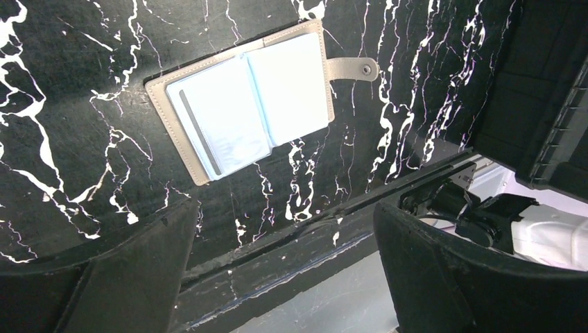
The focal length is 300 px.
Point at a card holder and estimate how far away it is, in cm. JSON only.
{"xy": [243, 100], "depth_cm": 25.5}
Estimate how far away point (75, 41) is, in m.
0.191
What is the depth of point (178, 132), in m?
0.249
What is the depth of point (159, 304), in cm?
10.7
